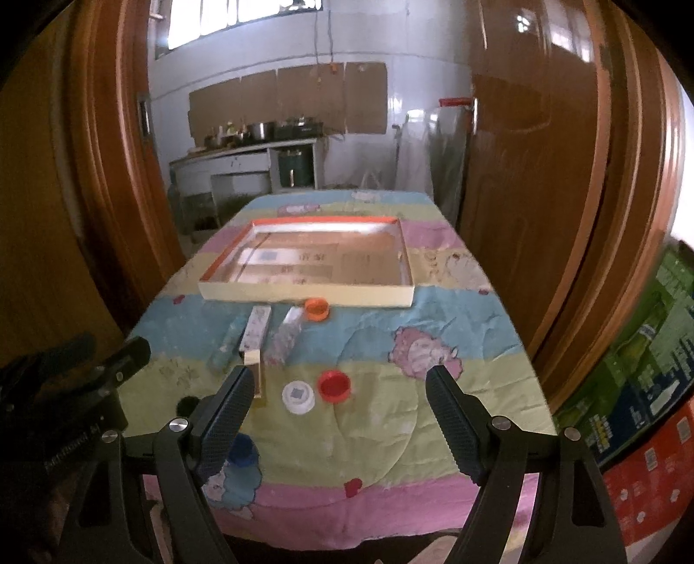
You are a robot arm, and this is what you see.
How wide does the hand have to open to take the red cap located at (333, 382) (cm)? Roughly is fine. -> 3cm wide.
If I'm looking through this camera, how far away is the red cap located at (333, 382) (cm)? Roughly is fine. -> Roughly 24cm from the viewpoint.
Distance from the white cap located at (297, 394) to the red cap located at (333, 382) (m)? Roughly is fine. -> Straight line: 0.04m.
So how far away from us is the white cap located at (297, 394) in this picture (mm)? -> Maybe 230mm.
